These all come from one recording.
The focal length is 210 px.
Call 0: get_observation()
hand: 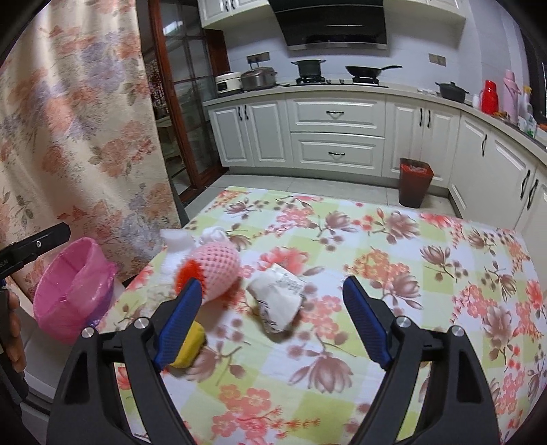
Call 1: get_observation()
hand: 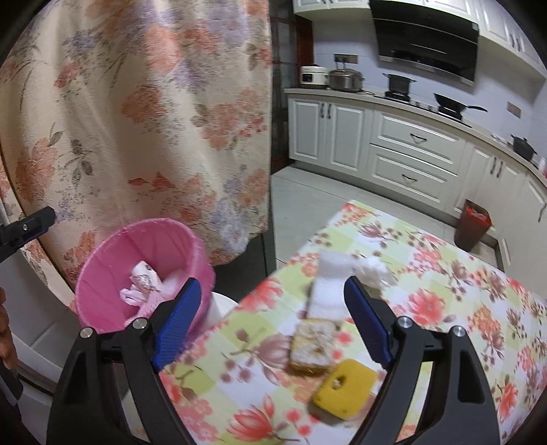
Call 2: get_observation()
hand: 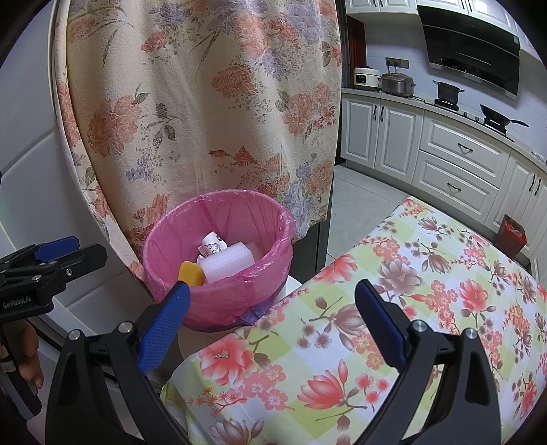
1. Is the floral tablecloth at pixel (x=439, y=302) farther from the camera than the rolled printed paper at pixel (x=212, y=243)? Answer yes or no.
No.
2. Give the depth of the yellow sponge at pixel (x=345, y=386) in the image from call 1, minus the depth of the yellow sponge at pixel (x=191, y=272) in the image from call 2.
-196 mm.
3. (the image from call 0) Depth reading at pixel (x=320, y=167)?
Approx. 1644 mm.
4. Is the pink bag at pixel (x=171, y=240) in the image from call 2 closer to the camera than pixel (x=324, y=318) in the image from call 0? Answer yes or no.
No.
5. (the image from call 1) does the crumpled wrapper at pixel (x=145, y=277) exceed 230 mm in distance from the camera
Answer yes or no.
Yes.
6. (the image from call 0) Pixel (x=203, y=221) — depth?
Approx. 445 mm.
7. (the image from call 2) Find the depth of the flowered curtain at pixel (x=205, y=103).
Approx. 333 mm.
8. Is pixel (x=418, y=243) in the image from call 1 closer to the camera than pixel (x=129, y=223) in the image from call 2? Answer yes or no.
No.
